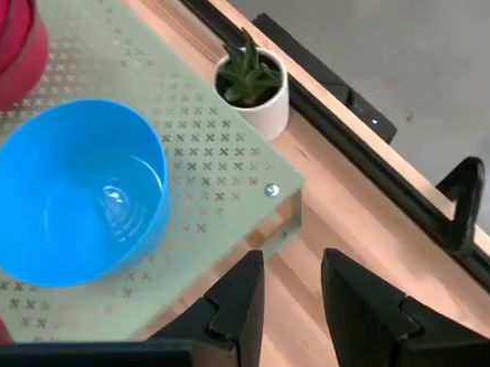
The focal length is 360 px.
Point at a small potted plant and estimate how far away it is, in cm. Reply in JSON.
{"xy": [251, 73], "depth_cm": 34.8}
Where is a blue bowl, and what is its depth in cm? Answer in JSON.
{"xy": [74, 207], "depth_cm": 25.9}
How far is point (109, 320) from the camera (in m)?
0.236
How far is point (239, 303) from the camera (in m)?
0.070
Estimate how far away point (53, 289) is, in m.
0.246
